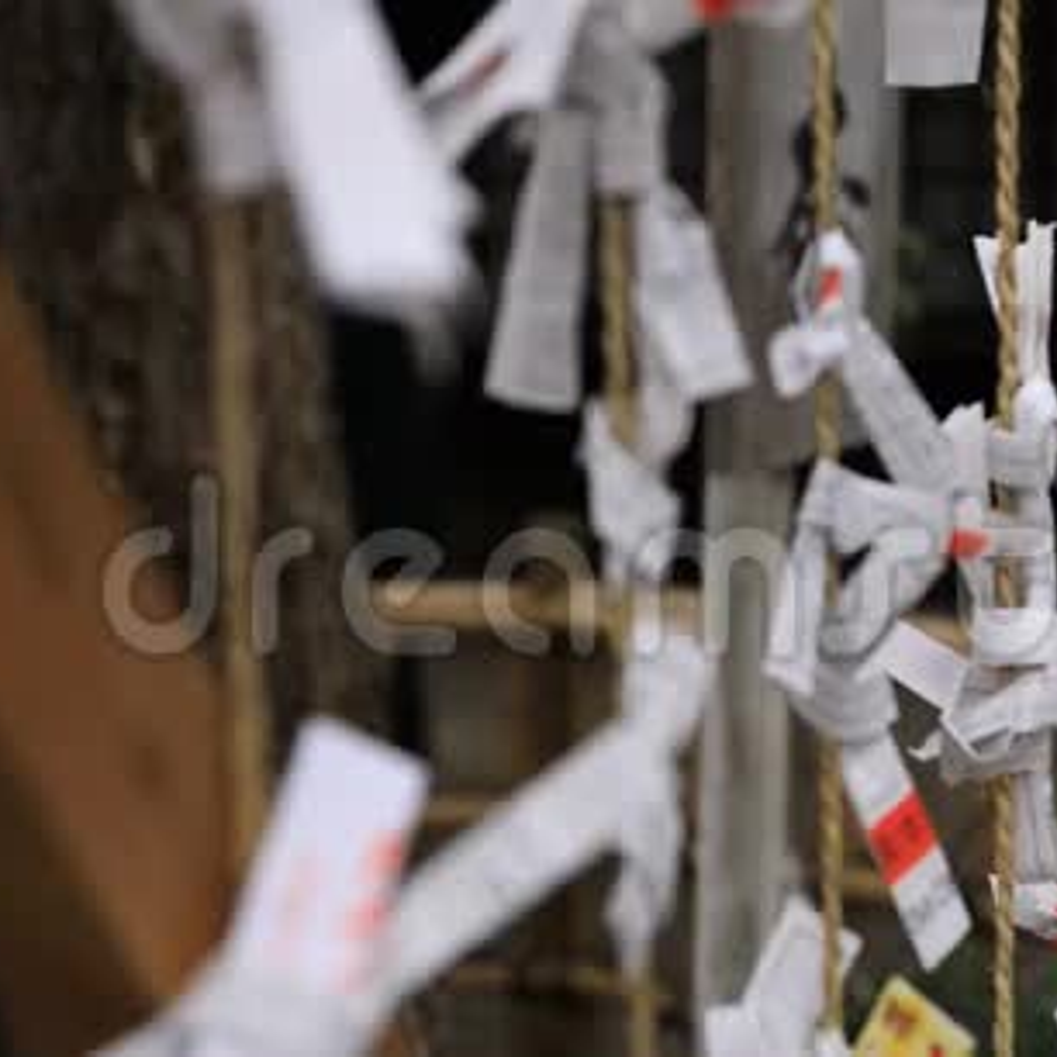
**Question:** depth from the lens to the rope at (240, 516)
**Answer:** 93.6 centimetres.

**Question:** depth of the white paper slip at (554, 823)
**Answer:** 93.7 centimetres.

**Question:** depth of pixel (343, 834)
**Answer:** 90.5 centimetres.

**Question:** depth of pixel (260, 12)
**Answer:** 88.4 centimetres.

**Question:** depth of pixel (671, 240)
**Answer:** 98.3 centimetres.

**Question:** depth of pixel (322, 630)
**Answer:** 106.1 centimetres.

